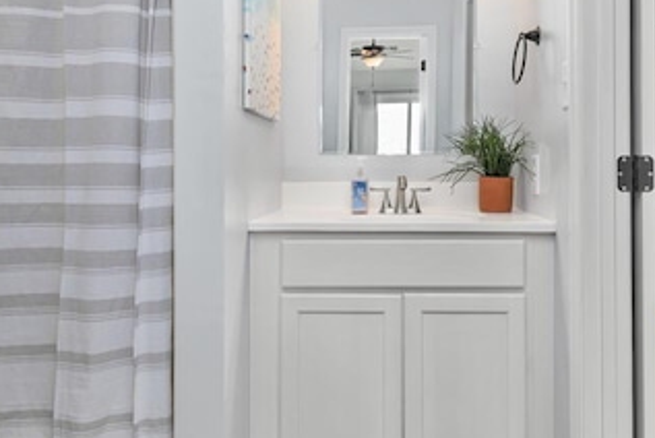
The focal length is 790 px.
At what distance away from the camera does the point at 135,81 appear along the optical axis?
2.10 meters

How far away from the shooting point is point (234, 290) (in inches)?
86.7

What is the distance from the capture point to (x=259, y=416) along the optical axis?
2460 millimetres

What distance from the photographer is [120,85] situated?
2.09m

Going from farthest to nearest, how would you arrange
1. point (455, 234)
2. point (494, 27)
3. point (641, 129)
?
point (494, 27) → point (455, 234) → point (641, 129)

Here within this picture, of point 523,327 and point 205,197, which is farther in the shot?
point 523,327

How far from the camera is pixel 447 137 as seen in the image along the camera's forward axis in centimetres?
314

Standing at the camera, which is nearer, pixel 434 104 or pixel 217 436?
pixel 217 436

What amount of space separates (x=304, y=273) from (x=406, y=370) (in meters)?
0.43

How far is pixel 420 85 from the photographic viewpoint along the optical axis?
315 centimetres

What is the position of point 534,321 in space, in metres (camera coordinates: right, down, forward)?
(0.62, 0.31, 2.39)

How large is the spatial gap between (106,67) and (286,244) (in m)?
0.74

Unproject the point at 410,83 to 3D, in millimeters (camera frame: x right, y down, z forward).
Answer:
(335, -548, 3154)

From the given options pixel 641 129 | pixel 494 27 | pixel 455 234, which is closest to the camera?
pixel 641 129

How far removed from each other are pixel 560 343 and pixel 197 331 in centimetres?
101

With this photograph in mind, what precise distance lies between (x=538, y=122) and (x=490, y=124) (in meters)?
0.41

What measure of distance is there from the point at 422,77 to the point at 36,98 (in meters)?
1.56

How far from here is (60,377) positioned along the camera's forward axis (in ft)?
6.99

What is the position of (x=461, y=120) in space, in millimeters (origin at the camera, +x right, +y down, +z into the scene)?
(539, -394, 3123)

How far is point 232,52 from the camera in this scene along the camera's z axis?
2.10 m

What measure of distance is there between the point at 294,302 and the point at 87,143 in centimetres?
77

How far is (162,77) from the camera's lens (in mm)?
2104

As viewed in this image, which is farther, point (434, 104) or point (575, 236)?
point (434, 104)
